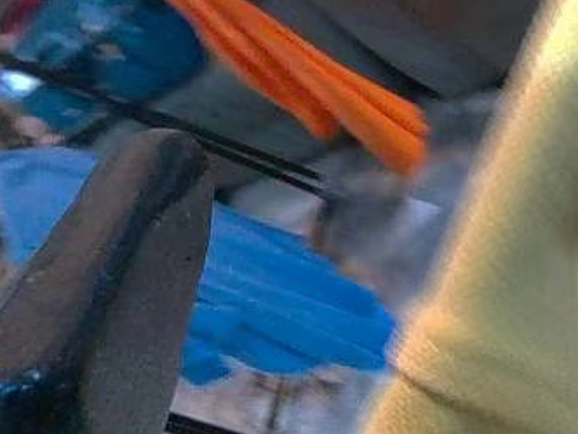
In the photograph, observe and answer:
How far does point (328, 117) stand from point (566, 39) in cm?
95.3

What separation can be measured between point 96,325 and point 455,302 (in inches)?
1.74

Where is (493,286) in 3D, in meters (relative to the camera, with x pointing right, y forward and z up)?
(0.026, 0.088, -0.009)

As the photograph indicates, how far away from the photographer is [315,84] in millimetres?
977

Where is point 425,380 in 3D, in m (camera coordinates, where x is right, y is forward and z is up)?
(0.017, 0.087, -0.020)

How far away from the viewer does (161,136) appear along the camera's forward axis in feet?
0.318

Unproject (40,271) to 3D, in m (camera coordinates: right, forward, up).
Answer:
(-0.023, 0.069, -0.005)

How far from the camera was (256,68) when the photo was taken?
100.4cm

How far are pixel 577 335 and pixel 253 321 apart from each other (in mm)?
762

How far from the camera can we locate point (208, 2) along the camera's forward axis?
95.7cm

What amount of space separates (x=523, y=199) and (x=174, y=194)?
44mm

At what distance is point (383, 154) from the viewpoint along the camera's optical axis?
1.005m

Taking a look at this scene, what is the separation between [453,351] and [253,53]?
93.7 cm

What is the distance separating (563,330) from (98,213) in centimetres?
5.9

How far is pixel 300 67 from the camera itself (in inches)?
38.10

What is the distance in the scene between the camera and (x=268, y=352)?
86.2 centimetres

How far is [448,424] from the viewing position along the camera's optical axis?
8.6 cm

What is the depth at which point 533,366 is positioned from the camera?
88 mm
